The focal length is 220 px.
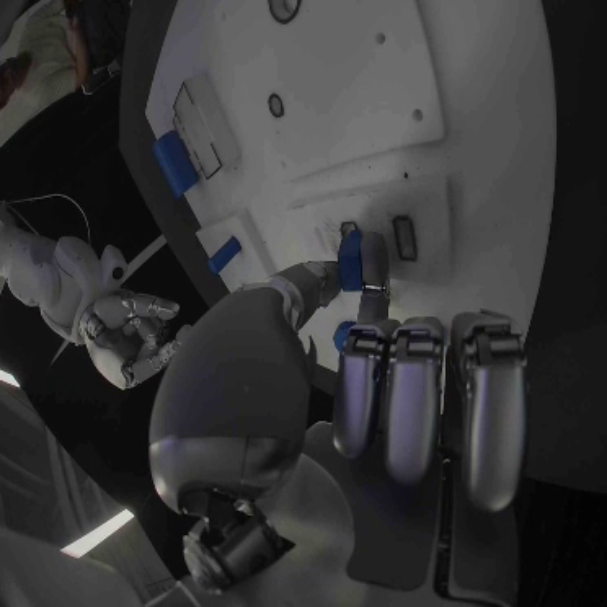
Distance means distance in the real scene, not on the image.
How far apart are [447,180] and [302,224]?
10.7 centimetres

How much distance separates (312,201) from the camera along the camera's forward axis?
151 mm

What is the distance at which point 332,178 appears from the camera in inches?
5.34

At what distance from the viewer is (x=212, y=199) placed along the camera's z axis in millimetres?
261

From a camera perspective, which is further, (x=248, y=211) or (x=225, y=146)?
(x=248, y=211)

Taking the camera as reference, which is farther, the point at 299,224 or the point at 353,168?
the point at 299,224

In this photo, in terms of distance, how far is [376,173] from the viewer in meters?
0.113

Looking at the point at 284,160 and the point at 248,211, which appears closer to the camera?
the point at 284,160

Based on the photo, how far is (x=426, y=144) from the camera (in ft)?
0.279

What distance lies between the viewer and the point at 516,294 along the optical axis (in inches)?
3.58

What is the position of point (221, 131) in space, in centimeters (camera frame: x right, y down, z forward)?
(-7.2, -11.4, 16.1)

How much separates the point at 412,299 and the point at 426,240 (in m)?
0.053

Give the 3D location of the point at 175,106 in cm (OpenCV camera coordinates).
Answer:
(-12.2, -14.2, 15.7)

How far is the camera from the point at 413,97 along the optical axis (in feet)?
0.230

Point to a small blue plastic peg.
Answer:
[353,258]

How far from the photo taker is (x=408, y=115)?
0.076 meters

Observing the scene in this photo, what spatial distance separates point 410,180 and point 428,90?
3.9 cm

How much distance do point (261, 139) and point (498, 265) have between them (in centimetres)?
17.3
